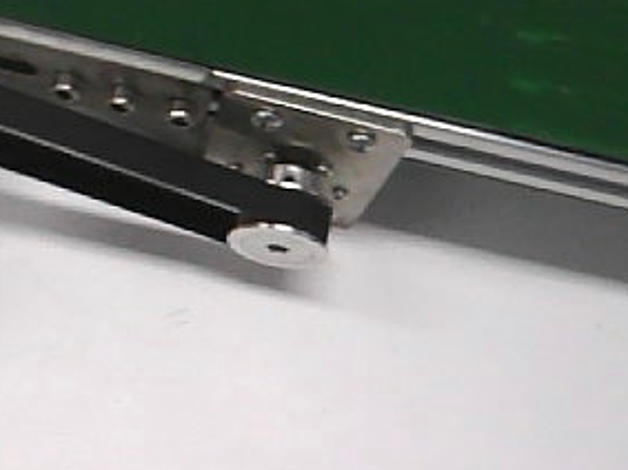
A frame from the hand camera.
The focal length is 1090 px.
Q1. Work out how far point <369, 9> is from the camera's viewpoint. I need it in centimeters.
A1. 27.8 cm.

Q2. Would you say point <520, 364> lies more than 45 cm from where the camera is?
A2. No.

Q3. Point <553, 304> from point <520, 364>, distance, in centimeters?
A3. 2.3 cm.

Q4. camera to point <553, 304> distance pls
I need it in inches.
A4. 13.2 in.

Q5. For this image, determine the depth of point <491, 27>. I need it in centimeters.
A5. 28.2 cm.

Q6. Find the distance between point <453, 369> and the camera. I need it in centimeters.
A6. 32.3 cm.

